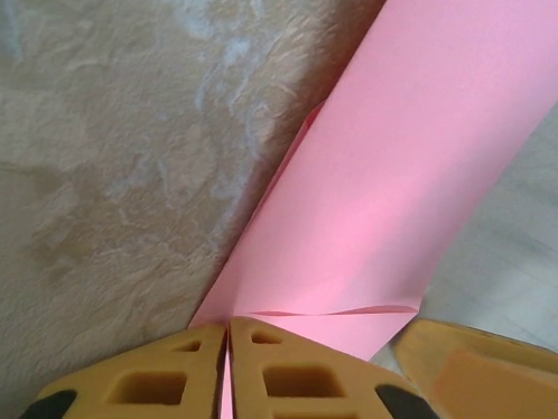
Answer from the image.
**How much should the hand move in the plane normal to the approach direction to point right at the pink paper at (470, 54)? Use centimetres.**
5.8 right, then 5.3 up

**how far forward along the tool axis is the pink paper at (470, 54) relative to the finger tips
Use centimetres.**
3.5

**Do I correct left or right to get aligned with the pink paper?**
right

